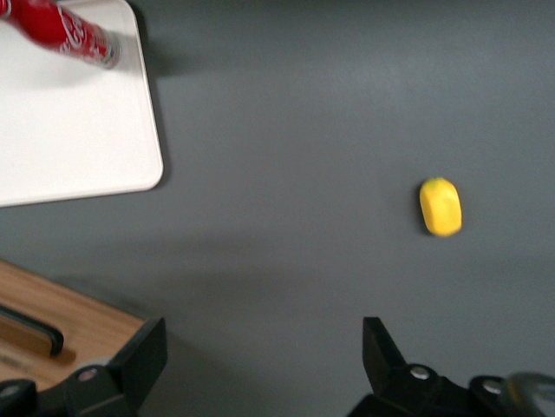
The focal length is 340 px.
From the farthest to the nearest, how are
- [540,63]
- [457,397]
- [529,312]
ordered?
1. [529,312]
2. [540,63]
3. [457,397]

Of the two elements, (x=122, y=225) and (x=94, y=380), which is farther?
(x=122, y=225)

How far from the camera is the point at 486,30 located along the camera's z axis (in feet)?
1.44

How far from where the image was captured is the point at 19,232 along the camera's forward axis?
0.54 metres

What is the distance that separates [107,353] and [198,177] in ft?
0.91

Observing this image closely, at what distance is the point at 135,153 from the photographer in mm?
495

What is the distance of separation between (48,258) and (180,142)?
299 millimetres

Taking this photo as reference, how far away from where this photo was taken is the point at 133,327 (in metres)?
0.53

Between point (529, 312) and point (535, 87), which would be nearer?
point (535, 87)

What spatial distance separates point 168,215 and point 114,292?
168 mm

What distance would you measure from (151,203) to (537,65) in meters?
0.58

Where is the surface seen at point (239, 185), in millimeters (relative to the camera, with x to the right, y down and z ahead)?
(-63, -35, 500)

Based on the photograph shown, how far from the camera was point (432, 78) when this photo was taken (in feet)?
1.49

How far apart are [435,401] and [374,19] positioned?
18.74 inches

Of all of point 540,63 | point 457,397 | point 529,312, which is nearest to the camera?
point 457,397

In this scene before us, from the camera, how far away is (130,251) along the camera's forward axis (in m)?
0.53

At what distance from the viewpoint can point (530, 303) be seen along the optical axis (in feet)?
1.67

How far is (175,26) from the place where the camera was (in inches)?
18.08

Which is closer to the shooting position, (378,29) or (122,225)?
(378,29)

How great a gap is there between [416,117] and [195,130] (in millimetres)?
315

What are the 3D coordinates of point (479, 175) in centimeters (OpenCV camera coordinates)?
(28.3, -4.7, 47.6)

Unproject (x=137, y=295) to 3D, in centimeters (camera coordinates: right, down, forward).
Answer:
(-23.8, 14.3, 54.8)

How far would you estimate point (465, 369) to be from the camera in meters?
0.54
